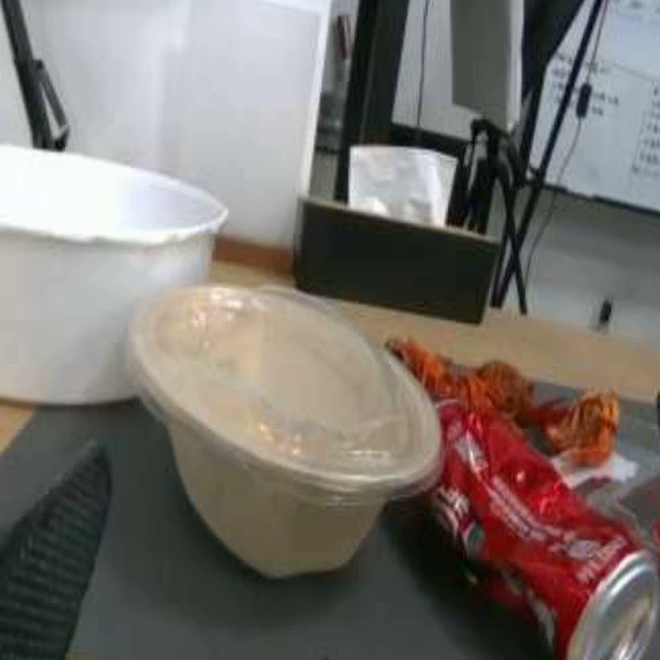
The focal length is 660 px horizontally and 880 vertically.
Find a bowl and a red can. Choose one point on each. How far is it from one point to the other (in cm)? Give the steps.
Bowl: pixel (300, 427), depth ≈ 28.1 cm
Red can: pixel (554, 560), depth ≈ 28.5 cm
Gap across the image ≈ 11.8 cm
Depth gap = 28.5 - 28.1 = 0.4 cm
Straight-line distance = √(gap across the image² + depth gap²) = √(11.8² + 0.4²) = 11.8 cm
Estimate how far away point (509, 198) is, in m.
2.114
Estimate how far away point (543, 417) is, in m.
0.513
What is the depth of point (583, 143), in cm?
258.5
